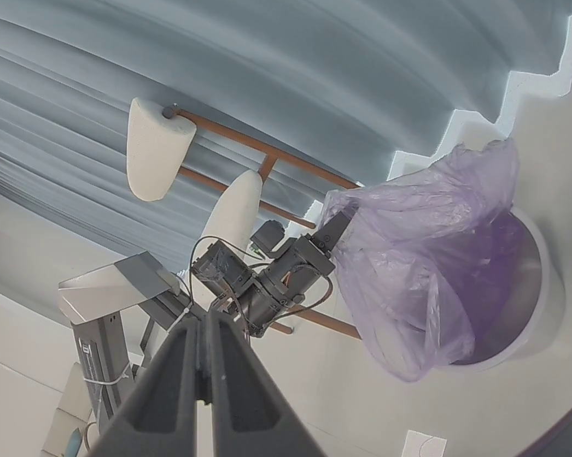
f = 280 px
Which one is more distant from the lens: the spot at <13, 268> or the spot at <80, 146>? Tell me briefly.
I'd go with the spot at <13, 268>.

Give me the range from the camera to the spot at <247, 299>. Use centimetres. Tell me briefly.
It's 33.9 centimeters away.

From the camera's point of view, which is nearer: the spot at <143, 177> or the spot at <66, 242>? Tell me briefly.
The spot at <143, 177> is closest.

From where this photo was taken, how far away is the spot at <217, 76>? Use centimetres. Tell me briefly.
63.3 centimeters, roughly.

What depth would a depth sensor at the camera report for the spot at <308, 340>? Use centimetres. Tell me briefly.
Around 95.4 centimeters.

